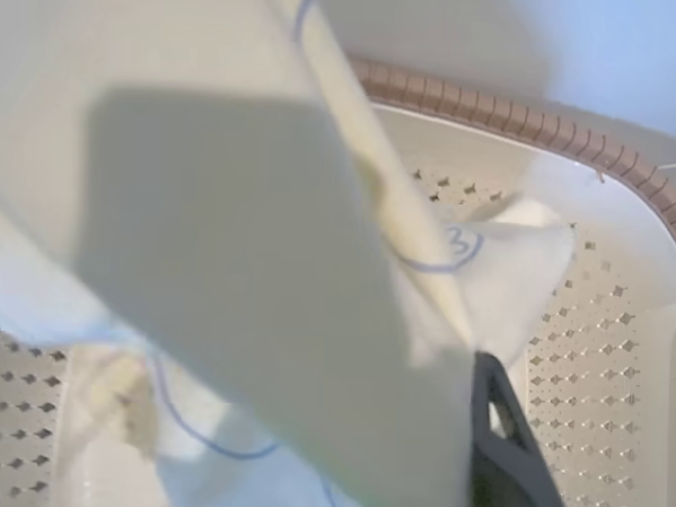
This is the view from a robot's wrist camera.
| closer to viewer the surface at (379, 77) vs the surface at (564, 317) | The surface at (379, 77). |
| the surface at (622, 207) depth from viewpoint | 197 millimeters. |
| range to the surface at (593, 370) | 219 millimeters. |
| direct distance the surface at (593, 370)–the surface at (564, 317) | 29 millimeters. |
